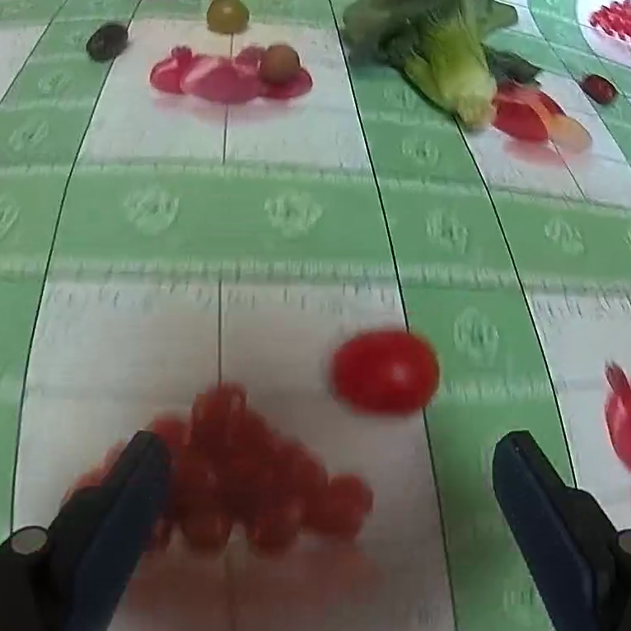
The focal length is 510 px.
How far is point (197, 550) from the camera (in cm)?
13.1
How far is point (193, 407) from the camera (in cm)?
15.4
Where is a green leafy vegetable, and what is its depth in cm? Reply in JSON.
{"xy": [441, 44], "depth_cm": 24.4}
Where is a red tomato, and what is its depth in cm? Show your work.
Pixel: (385, 371)
Edges: (328, 372), (440, 372)
Span in pixels = 440 − 328 = 112 px
Real span ≈ 3.4 cm
Distance from the camera = focal length × real span ÷ span in pixels = 510 × 3.4 ÷ 112 = 15.5 cm
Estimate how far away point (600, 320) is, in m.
0.208
